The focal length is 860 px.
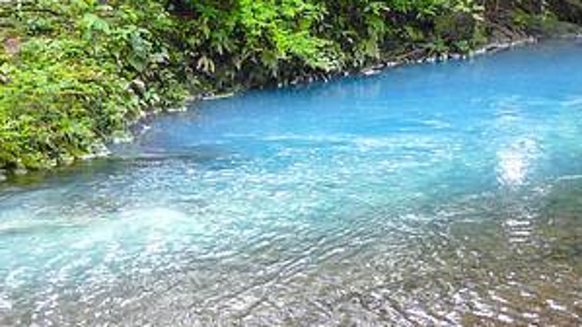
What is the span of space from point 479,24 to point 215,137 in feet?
30.0

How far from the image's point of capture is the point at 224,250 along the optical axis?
6.79m

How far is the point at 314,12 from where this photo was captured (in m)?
15.2

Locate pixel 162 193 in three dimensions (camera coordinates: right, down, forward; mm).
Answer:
(-1252, 284, 8457)

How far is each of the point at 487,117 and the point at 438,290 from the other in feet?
20.6

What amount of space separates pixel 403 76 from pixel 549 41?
5402 mm

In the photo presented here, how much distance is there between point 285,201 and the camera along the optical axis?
8075mm

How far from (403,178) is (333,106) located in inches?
169

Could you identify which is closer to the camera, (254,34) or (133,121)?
(133,121)

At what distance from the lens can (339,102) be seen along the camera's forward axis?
13323 mm

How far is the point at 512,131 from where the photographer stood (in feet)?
35.4

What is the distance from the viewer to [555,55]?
17234mm

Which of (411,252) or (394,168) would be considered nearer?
(411,252)

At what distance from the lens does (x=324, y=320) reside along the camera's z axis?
5.45 m

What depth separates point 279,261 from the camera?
6497 mm

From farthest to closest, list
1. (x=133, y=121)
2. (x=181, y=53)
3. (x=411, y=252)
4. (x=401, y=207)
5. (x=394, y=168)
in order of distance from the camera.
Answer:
1. (x=181, y=53)
2. (x=133, y=121)
3. (x=394, y=168)
4. (x=401, y=207)
5. (x=411, y=252)

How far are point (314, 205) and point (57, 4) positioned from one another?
6978 millimetres

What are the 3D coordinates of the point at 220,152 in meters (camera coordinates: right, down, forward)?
(-0.82, -0.14, 10.12)

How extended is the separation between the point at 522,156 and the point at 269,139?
3.13 metres

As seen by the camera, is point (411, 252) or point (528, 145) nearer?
point (411, 252)

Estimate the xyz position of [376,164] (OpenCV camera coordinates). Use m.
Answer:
(0.94, 0.00, 9.45)

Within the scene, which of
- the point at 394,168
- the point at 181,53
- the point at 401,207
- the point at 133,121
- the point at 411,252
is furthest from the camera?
the point at 181,53

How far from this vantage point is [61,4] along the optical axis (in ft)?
42.9
